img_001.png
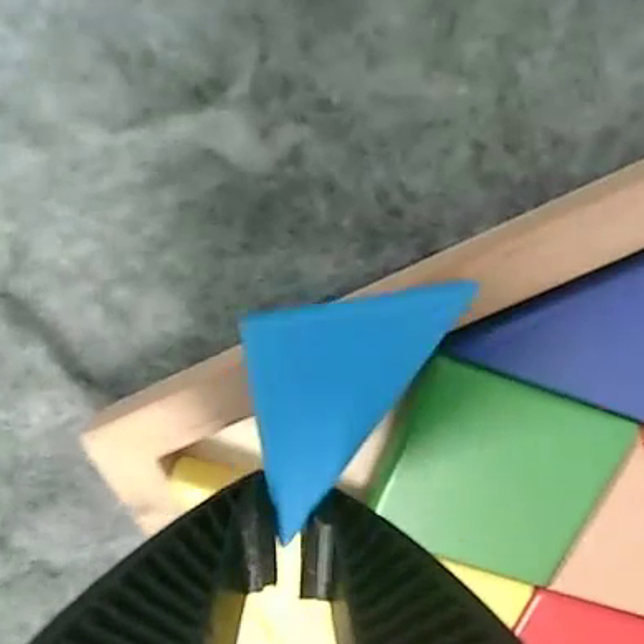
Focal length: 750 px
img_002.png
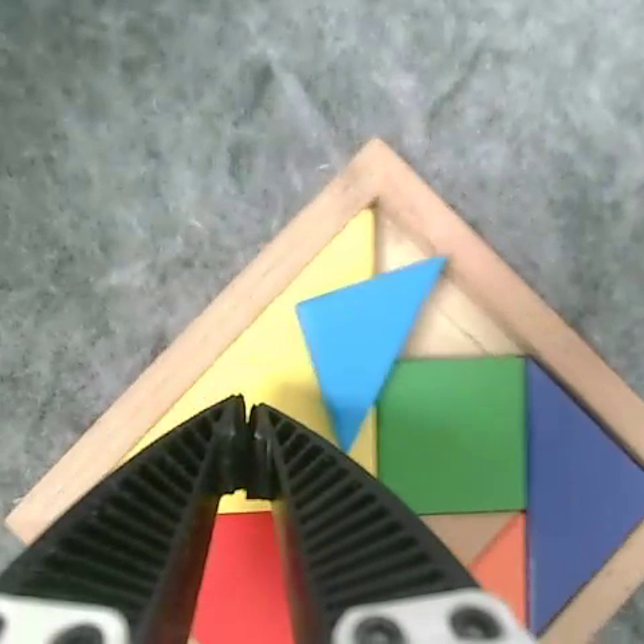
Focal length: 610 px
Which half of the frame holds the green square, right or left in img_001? Right.
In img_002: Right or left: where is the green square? Right.
